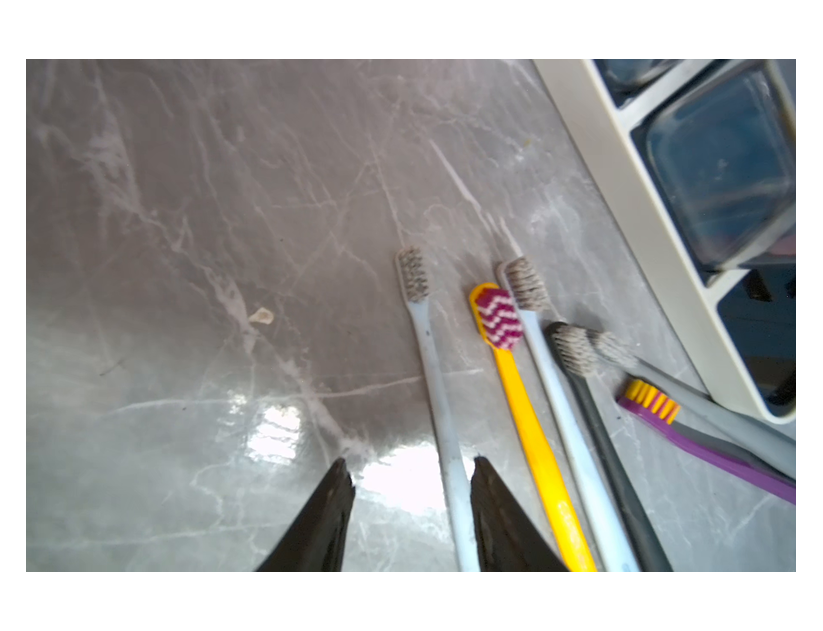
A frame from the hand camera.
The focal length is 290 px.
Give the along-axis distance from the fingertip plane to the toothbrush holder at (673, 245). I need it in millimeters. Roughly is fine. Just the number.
54
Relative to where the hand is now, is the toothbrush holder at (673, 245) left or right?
right
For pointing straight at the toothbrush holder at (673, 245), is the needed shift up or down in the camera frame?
up
